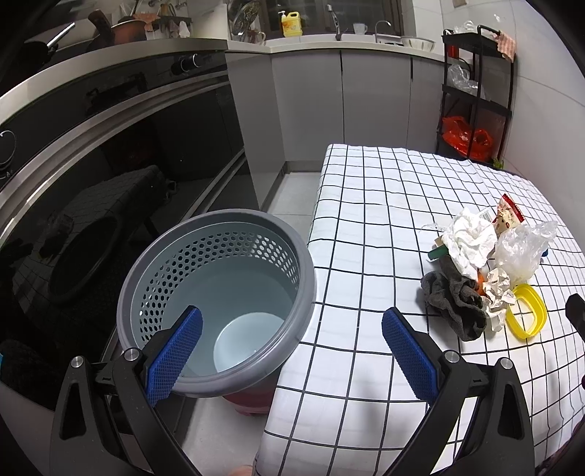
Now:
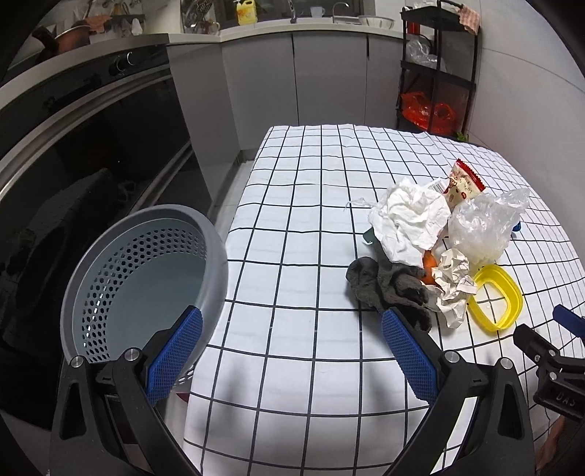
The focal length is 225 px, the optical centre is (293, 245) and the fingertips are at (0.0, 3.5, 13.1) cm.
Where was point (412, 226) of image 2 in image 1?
[470, 248]
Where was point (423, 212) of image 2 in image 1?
[478, 237]
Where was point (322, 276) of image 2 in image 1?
[397, 285]
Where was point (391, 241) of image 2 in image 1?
[462, 259]
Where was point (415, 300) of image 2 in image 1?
[475, 306]
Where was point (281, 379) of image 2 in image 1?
[367, 371]
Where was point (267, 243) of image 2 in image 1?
[348, 254]
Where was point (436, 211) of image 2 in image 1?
[486, 237]
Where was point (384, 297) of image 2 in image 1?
[455, 302]
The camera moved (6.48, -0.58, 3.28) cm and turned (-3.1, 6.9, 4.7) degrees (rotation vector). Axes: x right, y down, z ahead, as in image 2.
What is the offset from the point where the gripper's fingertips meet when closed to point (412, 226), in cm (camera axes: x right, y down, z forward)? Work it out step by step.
In image 1: (470, 248)
Lens distortion: too large to triangulate
Estimated depth ≈ 18.1 cm
Right of the camera ≈ 10.7 cm
Down from the camera ≈ -1.7 cm
From the fingertips = (right, down, depth) - fingertips = (10.7, -1.7, 18.1) - (0.0, 3.5, 13.1) = (10.7, -5.2, 5.0) cm
If I closed now, would that point be between the fingertips? no
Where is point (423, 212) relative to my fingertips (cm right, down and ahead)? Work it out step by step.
In image 1: (478, 237)
Lens distortion: too large to triangulate
Estimated depth ≈ 18.6 cm
Right of the camera ≈ 12.4 cm
Down from the camera ≈ -3.1 cm
From the fingertips = (right, down, depth) - fingertips = (12.4, -3.1, 18.6) - (0.0, 3.5, 13.1) = (12.4, -6.6, 5.5) cm
If I closed now, would that point be between the fingertips? no
